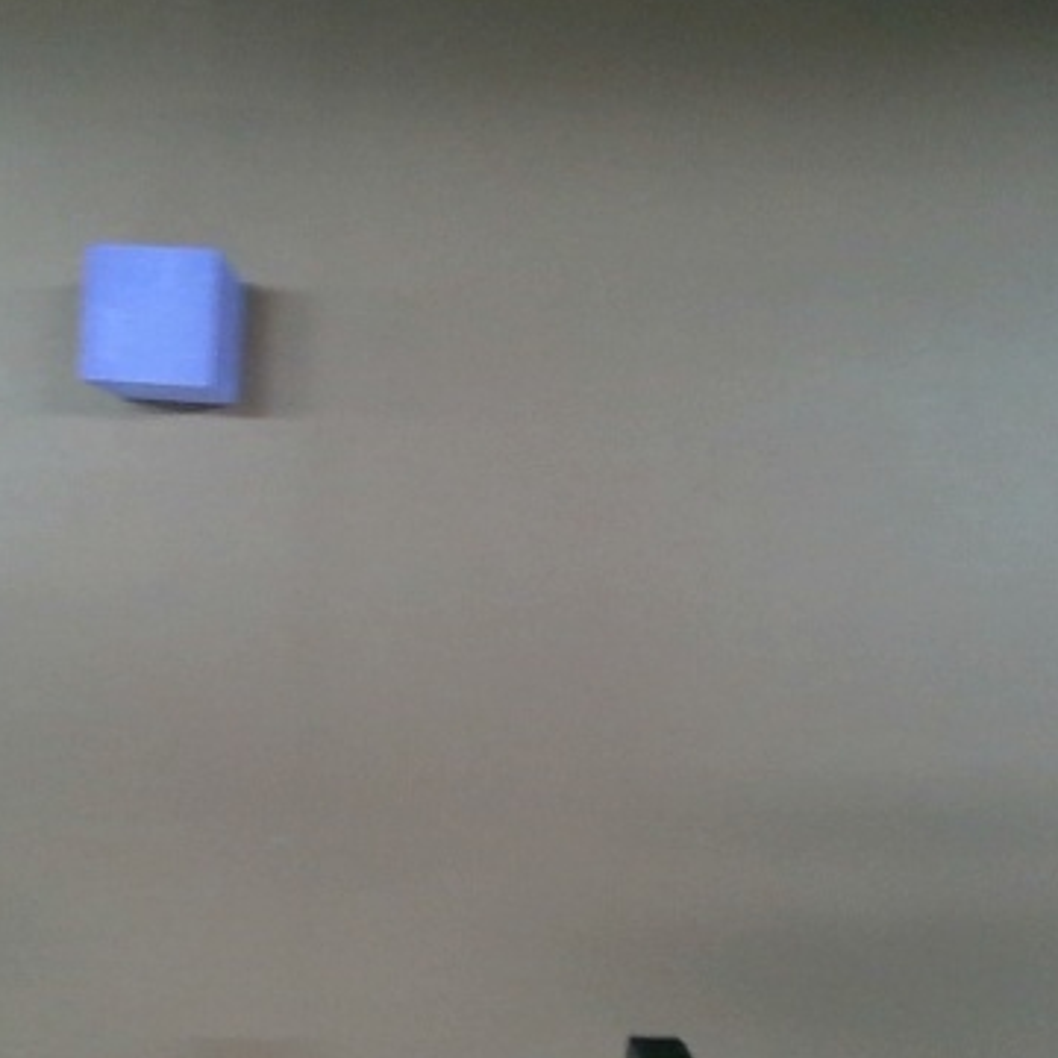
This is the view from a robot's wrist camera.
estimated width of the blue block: 7.4 cm
